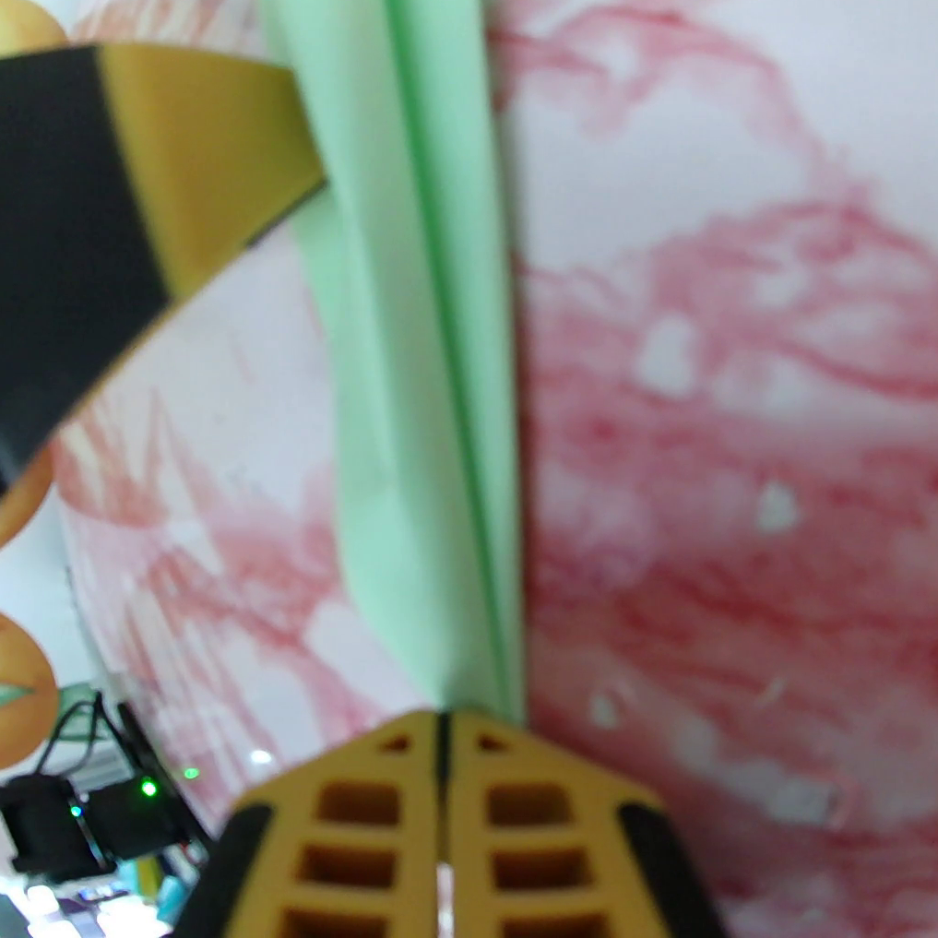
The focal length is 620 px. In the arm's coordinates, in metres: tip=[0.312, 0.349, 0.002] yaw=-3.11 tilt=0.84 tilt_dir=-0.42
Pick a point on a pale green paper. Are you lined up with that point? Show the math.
Pale green paper: at (405, 241)
Where the gripper would land if it went straight down: (482, 739)
Offset right in the image ≈ -0.004 m
Offset up in the image ≈ 0.075 m
Image right, in the arm's axes = (cos(yaw), sin(yaw)) = (cos(-3.11), sin(-3.11)) = (-1.000, -0.032)
Image up, in the arm's axes = (-sin(yaw), cos(yaw)) = (0.032, -1.000)
Move = offset right × image right + offset up × image up = -0.004 × (-1.000, -0.032) + 0.075 × (0.032, -1.000) = (0.006, -0.075) m
New position = tip + move = (0.312, 0.349) + (0.006, -0.075) = (0.318, 0.274) m
Length of the move = √(0.006² + (-0.075)²) = 0.075 m
Lined up (within 0.02 m)? 0.075 ≥ 0.02, so no
